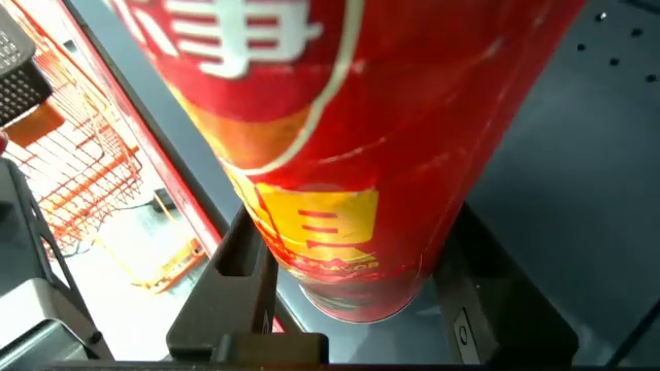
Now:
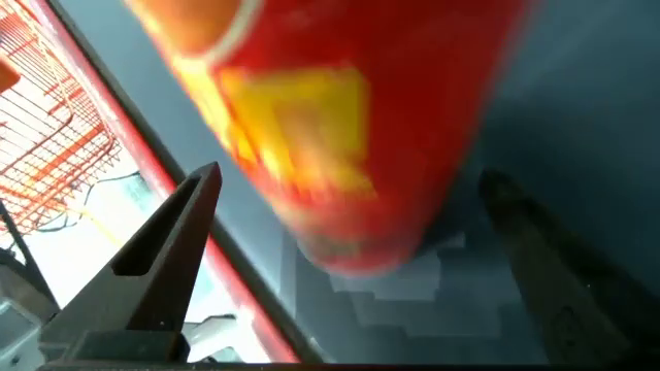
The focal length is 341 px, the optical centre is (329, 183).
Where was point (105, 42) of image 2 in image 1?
[159, 108]
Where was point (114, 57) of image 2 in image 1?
[167, 121]
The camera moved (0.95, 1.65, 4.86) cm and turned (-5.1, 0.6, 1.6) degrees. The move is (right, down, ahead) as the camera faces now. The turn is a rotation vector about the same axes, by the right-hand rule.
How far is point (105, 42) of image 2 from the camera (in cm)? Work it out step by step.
Match in image 1: (159, 108)
Lens distortion: small
Without the rotation = (159, 108) rotated by (5.1, -0.6, -1.6) degrees = (148, 80)
Shift in x = 148 - 105 = 43 px
Pixels from centre = 148 - 329 = -181 px
Depth = (focal length × move right - pixels from centre × move ahead) / shift = (341 × 0.95 - (-181) × 4.86) / 43 = (323.95 - (-879.66)) / 43 = 1203.61 / 43 = 28.0 cm
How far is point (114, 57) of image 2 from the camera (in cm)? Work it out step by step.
Match in image 1: (167, 121)
Lens distortion: small
Without the rotation = (167, 121) rotated by (5.1, -0.6, -1.6) degrees = (157, 93)
Shift in x = 157 - 114 = 43 px
Pixels from centre = 157 - 329 = -172 px
Depth = (focal length × move right - pixels from centre × move ahead) / shift = (341 × 0.95 - (-172) × 4.86) / 43 = (323.95 - (-835.92)) / 43 = 1159.87 / 43 = 27.0 cm
